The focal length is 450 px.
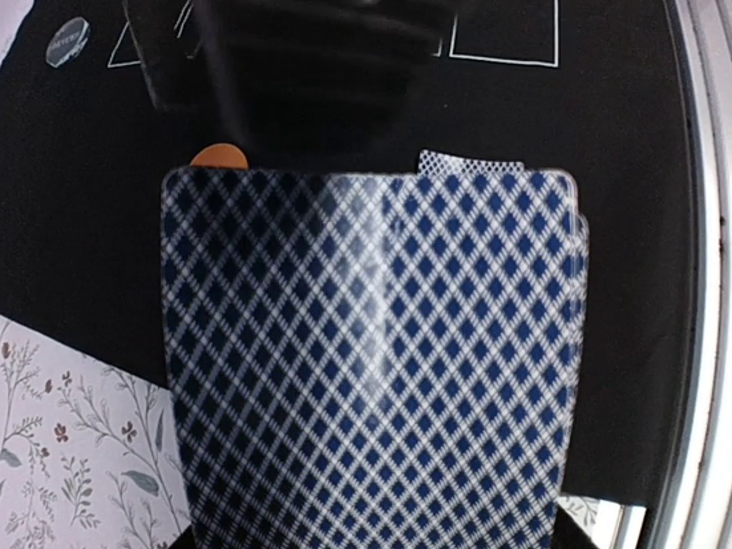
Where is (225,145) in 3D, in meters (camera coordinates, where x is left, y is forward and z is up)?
(0.096, 0.289, 0.087)

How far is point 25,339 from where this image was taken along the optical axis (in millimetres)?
312

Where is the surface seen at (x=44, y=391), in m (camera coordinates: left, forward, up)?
(0.263, 0.299, -0.096)

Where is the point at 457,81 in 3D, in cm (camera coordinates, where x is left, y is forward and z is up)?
(-5.7, 26.3, 12.1)

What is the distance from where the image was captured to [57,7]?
0.394 meters

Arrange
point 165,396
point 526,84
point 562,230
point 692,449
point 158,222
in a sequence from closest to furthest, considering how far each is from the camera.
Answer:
point 562,230 < point 692,449 < point 526,84 < point 165,396 < point 158,222

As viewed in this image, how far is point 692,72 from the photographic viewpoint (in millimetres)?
232

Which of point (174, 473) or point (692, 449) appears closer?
point (692, 449)

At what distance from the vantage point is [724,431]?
0.195m

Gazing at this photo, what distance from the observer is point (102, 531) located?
0.268 metres

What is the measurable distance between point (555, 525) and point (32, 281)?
16.03 inches

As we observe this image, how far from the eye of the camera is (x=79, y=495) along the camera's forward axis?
0.277 m

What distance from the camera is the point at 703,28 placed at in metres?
0.233

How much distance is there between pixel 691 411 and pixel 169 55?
0.963 ft

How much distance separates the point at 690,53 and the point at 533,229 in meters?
0.306

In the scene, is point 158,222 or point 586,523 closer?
point 586,523

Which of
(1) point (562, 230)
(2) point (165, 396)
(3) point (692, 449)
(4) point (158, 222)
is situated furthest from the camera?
(4) point (158, 222)

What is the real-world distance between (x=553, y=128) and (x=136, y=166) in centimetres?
29.3

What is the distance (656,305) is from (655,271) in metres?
0.018

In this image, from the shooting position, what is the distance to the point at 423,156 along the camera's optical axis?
0.251 metres

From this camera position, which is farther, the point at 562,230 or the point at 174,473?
the point at 174,473

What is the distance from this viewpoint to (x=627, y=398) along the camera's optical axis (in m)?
0.195
